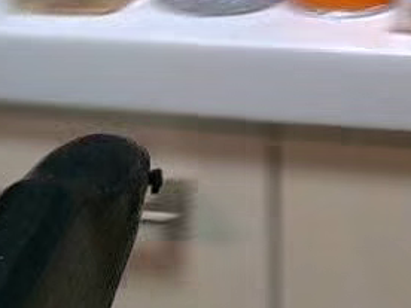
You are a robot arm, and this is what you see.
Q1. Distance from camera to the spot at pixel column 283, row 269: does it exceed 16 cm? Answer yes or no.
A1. yes

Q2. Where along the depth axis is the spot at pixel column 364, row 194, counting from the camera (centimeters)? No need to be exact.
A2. around 27 cm

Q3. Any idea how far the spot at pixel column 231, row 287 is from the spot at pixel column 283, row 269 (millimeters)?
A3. around 32 mm

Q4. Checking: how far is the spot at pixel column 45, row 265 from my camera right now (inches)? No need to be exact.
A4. around 3 in

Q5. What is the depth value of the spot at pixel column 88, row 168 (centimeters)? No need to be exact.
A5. around 9 cm

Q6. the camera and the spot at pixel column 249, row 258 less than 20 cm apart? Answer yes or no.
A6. no

